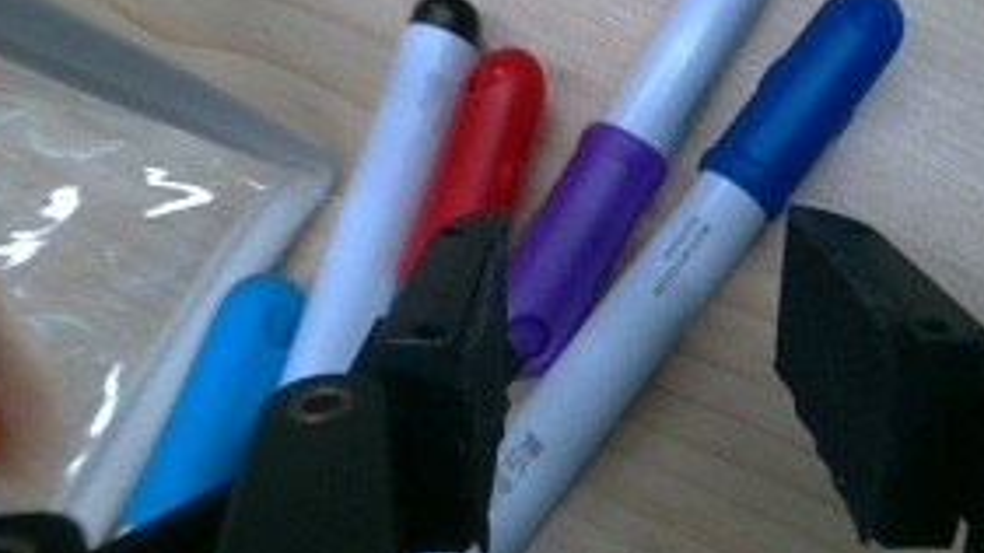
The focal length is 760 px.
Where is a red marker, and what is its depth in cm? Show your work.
Location: (502, 99)
Edge pixels: (438, 154), (521, 183)
Apparent size = sqrt((521 - 438)^2 + (183 - 154)^2) = 88 px
Physical size: about 1.6 cm
Depth = focal length * physical size / apparent size = 760 * 1.6 / 88 = 13.8 cm
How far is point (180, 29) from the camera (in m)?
0.166
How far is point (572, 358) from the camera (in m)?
0.130
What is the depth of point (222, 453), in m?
0.131
